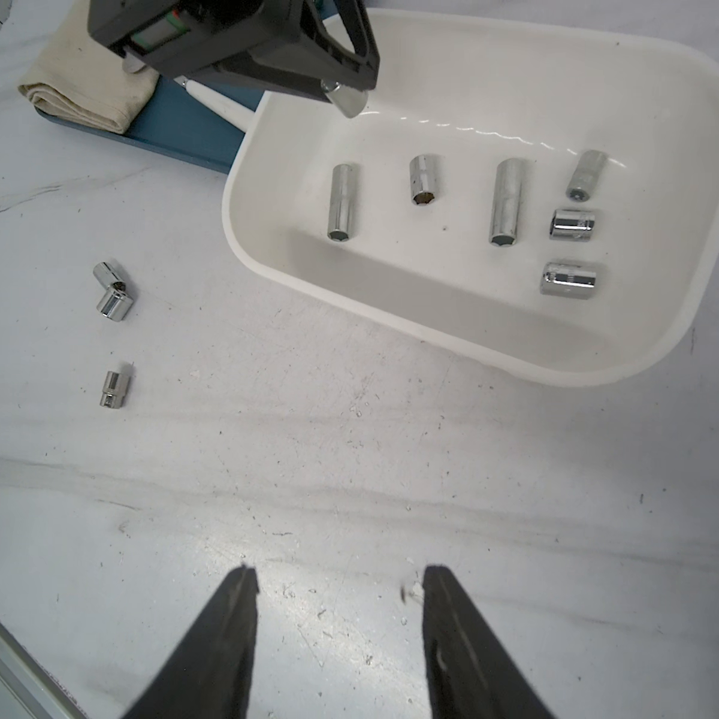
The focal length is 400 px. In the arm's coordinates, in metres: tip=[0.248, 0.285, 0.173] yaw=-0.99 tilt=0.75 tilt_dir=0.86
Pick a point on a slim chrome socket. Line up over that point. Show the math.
Slim chrome socket: pixel (508, 175)
Going straight down, the gripper lands at: (410, 519)
Offset right in the image ≈ 0.070 m
Offset up in the image ≈ 0.197 m
Image right, in the arm's axes = (cos(yaw), sin(yaw)) = (cos(-0.99), sin(-0.99)) = (0.549, -0.836)
Image up, in the arm's axes = (-sin(yaw), cos(yaw)) = (0.836, 0.549)
Move = offset right × image right + offset up × image up = 0.070 × (0.549, -0.836) + 0.197 × (0.836, 0.549) = (0.203, 0.050) m
Target = tip + move = (0.248, 0.285) + (0.203, 0.050) = (0.451, 0.335) m
Length of the move = √(0.203² + 0.050²) = 0.209 m
Lined up already (within 0.02 m)? 0.209 ≥ 0.02, so no
